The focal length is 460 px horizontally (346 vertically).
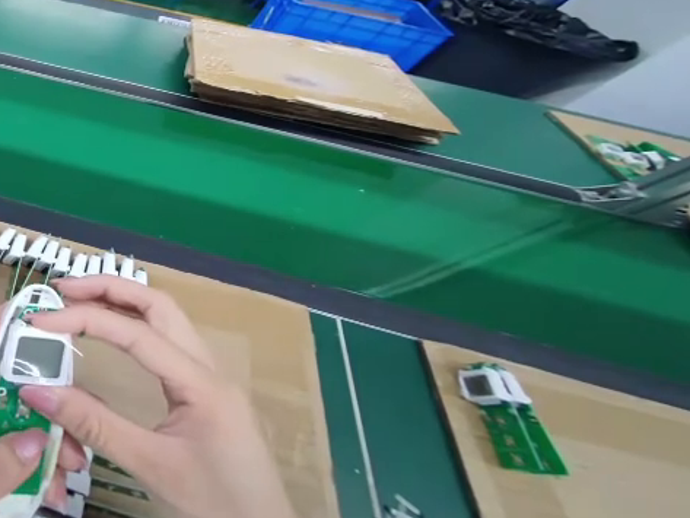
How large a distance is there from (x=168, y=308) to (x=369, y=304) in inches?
14.17

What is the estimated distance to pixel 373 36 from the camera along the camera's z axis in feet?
6.262

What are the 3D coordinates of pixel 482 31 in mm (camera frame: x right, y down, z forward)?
(500, -1056, 2025)

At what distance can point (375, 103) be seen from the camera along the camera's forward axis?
2.575ft

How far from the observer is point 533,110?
4.402 ft

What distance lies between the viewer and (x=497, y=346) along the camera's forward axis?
617 millimetres

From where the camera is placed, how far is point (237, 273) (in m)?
0.498

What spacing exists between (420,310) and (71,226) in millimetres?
354

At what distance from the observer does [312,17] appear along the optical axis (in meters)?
1.752

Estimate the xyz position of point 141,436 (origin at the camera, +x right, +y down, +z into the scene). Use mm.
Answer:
(-68, 91, 192)

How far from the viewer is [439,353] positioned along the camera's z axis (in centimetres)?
57.0

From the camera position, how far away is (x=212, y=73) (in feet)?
2.107

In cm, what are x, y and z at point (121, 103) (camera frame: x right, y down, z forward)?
(-24.5, -26.6, 59.0)

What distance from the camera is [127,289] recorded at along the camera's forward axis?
22.3 cm
